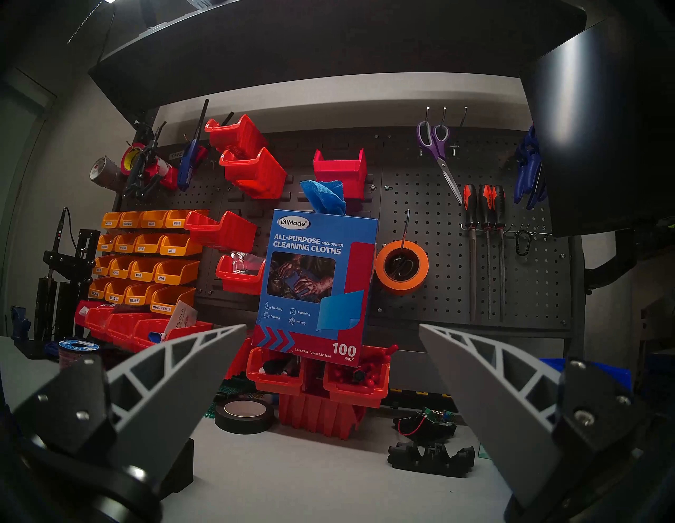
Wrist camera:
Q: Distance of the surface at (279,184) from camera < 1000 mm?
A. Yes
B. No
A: A.
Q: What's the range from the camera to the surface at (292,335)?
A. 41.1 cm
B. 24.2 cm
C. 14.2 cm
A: A.
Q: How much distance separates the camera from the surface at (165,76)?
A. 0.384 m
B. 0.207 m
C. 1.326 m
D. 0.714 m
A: D.
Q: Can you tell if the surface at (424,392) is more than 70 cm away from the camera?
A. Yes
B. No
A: B.
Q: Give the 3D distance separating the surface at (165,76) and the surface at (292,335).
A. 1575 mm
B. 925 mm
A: B.
